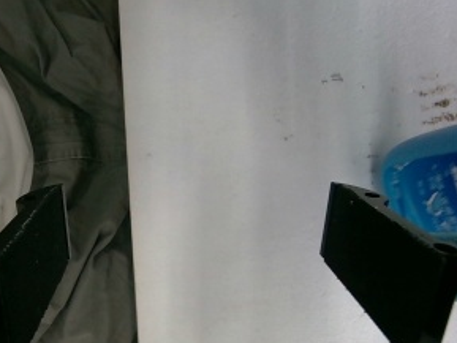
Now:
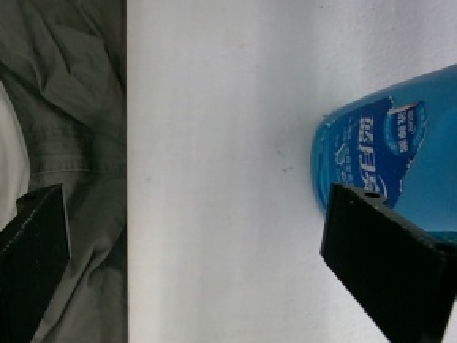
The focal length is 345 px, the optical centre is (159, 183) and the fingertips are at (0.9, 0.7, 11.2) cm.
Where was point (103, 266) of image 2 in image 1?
[108, 249]
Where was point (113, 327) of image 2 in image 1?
[121, 310]
